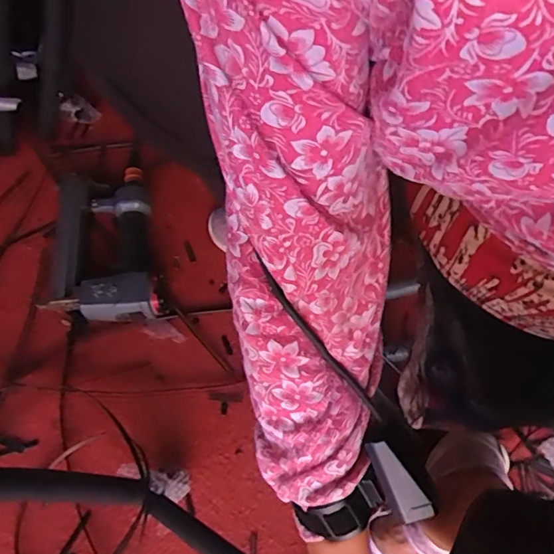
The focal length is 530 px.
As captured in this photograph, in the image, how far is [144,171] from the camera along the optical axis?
0.802 meters

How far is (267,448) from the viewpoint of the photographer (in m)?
0.380

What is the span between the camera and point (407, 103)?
200mm

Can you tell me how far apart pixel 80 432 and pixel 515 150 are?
2.058 feet

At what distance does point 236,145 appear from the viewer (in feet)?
0.815

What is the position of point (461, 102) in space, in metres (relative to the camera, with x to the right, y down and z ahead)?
(0.069, -0.065, 0.197)

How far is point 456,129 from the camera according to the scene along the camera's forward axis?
215mm

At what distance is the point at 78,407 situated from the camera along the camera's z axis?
2.214 feet

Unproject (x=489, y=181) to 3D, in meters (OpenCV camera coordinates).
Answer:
(0.089, -0.040, 0.221)

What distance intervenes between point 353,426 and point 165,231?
0.491 m

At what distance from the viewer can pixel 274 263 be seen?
29.9cm

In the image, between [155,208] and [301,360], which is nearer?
[301,360]

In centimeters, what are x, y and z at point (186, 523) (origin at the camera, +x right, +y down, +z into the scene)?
(-9.5, 25.9, 55.3)

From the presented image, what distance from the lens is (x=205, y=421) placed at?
68.6 cm

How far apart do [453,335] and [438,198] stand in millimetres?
133

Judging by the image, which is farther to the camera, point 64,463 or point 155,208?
point 155,208

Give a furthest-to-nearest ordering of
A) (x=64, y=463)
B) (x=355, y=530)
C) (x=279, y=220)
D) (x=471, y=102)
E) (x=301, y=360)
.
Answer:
(x=64, y=463) → (x=355, y=530) → (x=301, y=360) → (x=279, y=220) → (x=471, y=102)

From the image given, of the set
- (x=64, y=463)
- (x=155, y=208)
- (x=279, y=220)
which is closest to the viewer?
(x=279, y=220)

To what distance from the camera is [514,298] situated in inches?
13.15

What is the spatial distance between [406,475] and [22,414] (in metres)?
0.506

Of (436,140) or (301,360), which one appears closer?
(436,140)

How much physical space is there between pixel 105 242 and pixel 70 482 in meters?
0.359

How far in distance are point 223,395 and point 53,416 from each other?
0.219 meters
